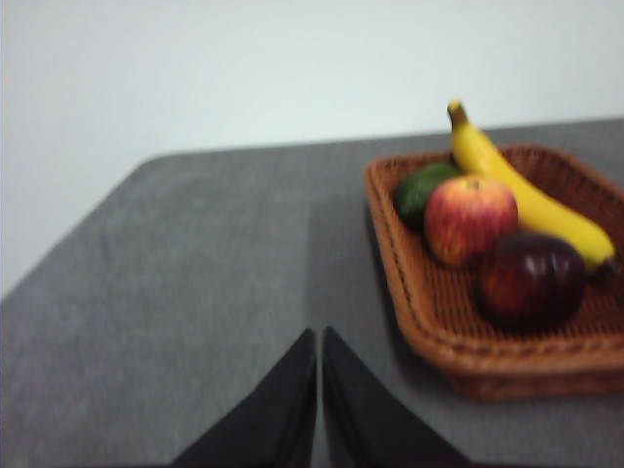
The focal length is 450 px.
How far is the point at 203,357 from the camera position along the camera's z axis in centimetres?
31.0

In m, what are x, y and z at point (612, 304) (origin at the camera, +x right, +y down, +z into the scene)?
(0.208, 0.049, 0.307)

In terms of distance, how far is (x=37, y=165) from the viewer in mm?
737

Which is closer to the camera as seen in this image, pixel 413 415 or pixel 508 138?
pixel 413 415

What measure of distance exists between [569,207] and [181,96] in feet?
1.815

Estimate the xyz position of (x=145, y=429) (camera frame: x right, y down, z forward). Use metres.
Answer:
(-0.096, 0.114, 0.262)

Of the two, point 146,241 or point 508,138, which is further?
point 508,138

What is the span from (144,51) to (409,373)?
1.964ft

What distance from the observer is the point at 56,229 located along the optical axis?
79.6 centimetres

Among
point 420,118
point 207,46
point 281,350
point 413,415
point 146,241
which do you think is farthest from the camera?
point 420,118

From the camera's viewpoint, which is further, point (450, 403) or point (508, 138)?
point (508, 138)

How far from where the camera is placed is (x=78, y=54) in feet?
2.153

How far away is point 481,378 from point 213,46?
0.597 metres

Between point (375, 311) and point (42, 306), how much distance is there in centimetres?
27.6

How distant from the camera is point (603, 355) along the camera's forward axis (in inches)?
7.95

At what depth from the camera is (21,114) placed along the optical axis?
2.283ft

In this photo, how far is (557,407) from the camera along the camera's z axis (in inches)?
9.82

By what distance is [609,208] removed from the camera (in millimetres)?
343

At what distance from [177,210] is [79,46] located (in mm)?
323

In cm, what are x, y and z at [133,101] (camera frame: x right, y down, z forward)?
(-27.4, -20.3, 69.2)

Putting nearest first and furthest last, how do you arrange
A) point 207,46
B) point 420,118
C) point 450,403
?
point 450,403 → point 207,46 → point 420,118

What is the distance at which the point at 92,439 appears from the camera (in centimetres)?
26.0

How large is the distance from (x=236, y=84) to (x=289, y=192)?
236mm
